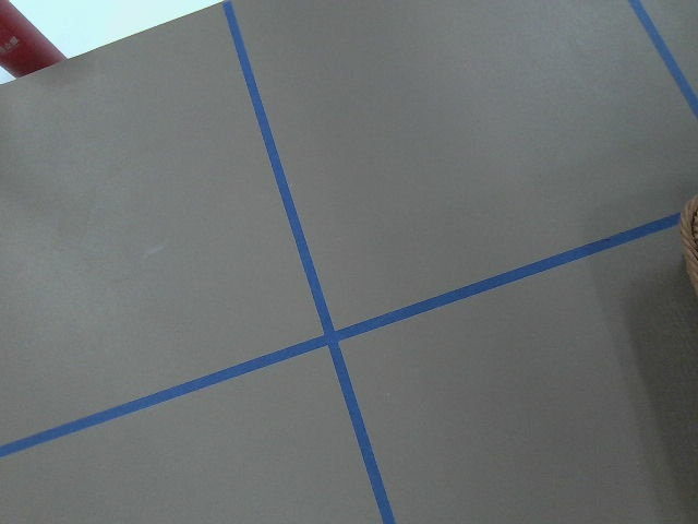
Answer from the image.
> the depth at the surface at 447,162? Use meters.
0.504 meters
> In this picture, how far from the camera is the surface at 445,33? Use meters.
0.537 meters
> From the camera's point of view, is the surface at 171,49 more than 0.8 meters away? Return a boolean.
False
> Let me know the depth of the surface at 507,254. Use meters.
0.477 meters
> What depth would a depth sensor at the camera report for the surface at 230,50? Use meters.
0.562 meters
